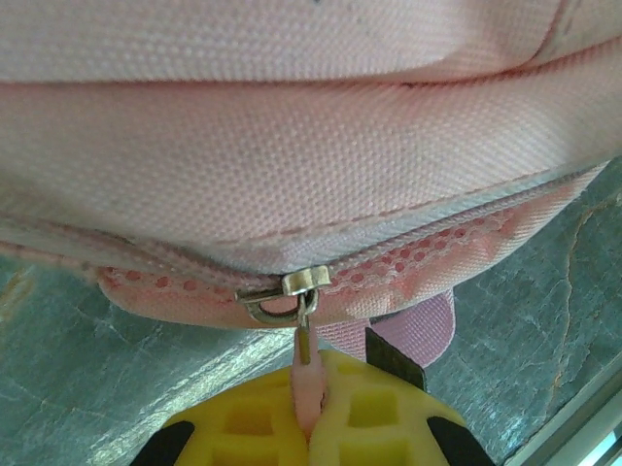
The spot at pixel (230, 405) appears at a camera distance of 70 millimeters.
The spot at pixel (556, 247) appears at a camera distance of 177 millimeters.
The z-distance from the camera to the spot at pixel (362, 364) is 85 millimeters.
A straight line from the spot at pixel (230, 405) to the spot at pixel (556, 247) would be 171 millimeters long.
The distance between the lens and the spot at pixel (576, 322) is 187 millimeters.
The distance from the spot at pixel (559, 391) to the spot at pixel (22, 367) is 225 millimeters.
